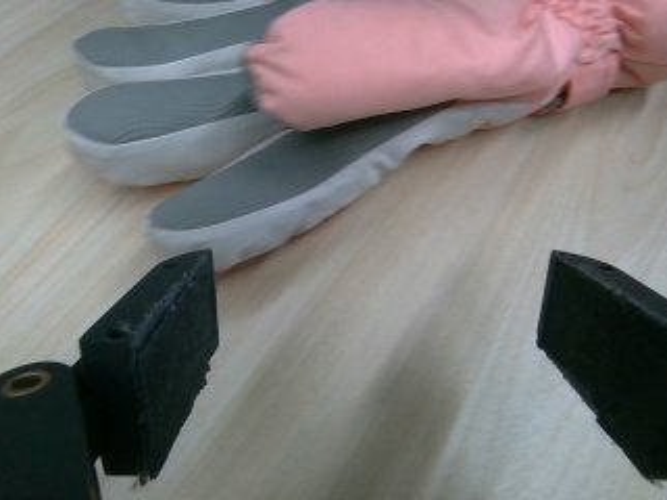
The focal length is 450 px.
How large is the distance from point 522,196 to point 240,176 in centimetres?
9.7

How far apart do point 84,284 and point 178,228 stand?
0.148 feet

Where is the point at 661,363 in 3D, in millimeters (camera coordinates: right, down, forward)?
(48, 17, 65)

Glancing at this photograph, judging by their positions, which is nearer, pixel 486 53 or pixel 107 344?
pixel 107 344

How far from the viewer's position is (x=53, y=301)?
13.4 cm

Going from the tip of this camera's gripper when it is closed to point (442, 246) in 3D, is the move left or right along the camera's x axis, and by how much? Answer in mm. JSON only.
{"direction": "right", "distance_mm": 24}

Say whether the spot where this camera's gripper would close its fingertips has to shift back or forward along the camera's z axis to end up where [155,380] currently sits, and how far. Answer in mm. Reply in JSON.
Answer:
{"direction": "back", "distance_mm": 45}

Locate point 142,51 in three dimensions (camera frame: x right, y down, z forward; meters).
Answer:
(-0.061, -0.064, 0.145)

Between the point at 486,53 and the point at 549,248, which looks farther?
the point at 549,248

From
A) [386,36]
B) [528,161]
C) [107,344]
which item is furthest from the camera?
[528,161]

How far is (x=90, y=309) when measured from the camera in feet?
0.437

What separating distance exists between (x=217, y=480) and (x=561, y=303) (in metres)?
0.093

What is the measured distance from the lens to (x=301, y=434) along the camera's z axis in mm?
121

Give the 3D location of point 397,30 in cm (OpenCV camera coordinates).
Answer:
(1.7, -5.7, 11.7)

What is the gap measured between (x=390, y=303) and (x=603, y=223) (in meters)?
0.081

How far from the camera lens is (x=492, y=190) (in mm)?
157

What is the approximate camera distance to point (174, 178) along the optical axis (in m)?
0.146

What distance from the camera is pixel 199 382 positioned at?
8.6 cm

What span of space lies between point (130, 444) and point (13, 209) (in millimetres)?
116

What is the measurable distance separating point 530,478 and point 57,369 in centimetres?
11.5

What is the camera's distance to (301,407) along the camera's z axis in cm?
12.4

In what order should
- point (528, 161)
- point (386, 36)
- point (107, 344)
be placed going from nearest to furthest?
point (107, 344)
point (386, 36)
point (528, 161)

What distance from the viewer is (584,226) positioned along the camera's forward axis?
0.153 m

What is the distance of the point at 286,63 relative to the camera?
0.107 m

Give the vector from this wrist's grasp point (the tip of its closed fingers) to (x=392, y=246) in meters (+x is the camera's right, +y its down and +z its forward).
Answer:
(0.008, -0.009, 0.033)

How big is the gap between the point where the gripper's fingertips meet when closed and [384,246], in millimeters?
34

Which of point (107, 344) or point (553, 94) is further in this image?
point (553, 94)
